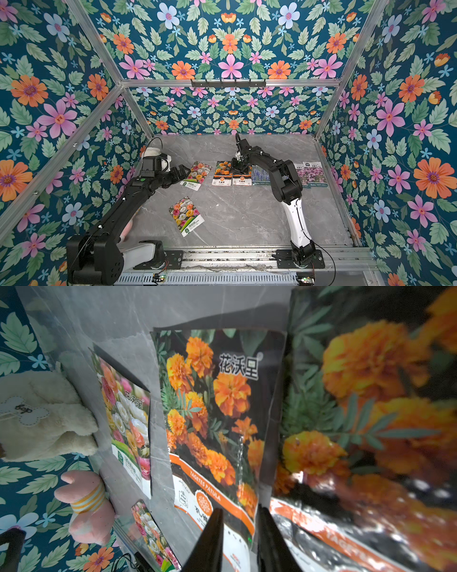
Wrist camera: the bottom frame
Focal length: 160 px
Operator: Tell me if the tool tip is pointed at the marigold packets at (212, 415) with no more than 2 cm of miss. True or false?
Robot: false
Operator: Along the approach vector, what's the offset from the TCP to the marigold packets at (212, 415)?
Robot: 38 mm
